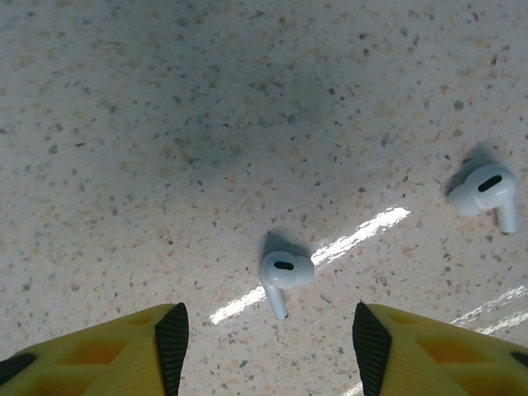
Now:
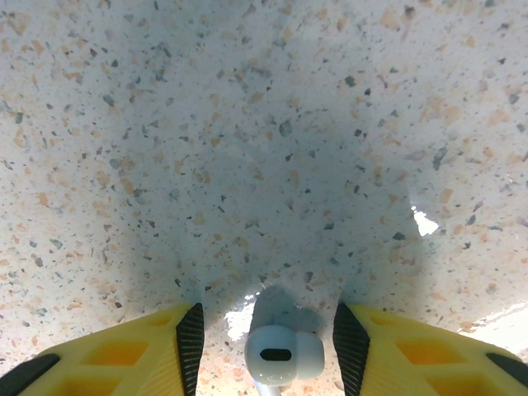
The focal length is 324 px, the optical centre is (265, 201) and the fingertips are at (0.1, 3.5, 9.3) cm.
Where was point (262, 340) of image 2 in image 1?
[274, 257]
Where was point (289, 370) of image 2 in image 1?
[292, 277]
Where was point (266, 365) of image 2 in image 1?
[277, 273]
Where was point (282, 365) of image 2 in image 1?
[288, 273]
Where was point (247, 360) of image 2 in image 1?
[265, 271]
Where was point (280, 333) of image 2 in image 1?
[285, 255]
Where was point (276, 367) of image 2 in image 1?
[284, 274]
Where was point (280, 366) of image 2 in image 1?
[286, 273]
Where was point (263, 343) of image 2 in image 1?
[275, 259]
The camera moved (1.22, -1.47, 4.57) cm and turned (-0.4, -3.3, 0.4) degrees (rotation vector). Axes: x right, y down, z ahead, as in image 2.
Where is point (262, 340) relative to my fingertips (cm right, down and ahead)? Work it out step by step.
In image 1: (274, 257)
Lens distortion: small
Corrected for the turn = (274, 257) rotated by (0.4, 3.3, -0.4) degrees = (293, 255)
Disparity in y = 255 - 340 = -85 px
Pixels from centre = 255 - 201 = 54 px
Depth = (focal length × move down - pixels from centre × move ahead) / disparity = (324 × (-1.47) - 54 × 4.57) / (-85) = (-476.28 - 246.78) / (-85) = -723.06 / (-85) = 8.5 cm
Right of the camera = (x - centre x) × depth / focal length = (262 - 265) × 8.5 / 324 = -0.1 cm
Down from the camera = (y - centre y) × depth / focal length = (340 - 201) × 8.5 / 324 = 3.6 cm
From the fingertips = (right, down, depth) - fingertips = (-0.1, 3.6, 8.5) - (0.1, 3.5, 9.3) = (-0.2, 0.1, -0.8) cm
Between the fingers? yes
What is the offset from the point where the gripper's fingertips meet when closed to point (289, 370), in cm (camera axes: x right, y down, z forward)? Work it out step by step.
In image 1: (292, 277)
Lens distortion: small
Corrected for the turn = (292, 277) rotated by (0.4, 3.3, -0.4) degrees = (311, 275)
Disparity in y = 275 - 370 = -95 px
Pixels from centre = 275 - 201 = 74 px
Depth = (focal length × move down - pixels from centre × move ahead) / disparity = (324 × (-1.47) - 74 × 4.57) / (-95) = (-476.28 - 338.18) / (-95) = -814.46 / (-95) = 8.6 cm
Right of the camera = (x - centre x) × depth / focal length = (289 - 265) × 8.6 / 324 = 0.6 cm
Down from the camera = (y - centre y) × depth / focal length = (370 - 201) × 8.6 / 324 = 4.5 cm
From the fingertips = (right, down, depth) - fingertips = (0.6, 4.5, 8.6) - (0.1, 3.5, 9.3) = (0.5, 1.0, -0.7) cm
Between the fingers? yes
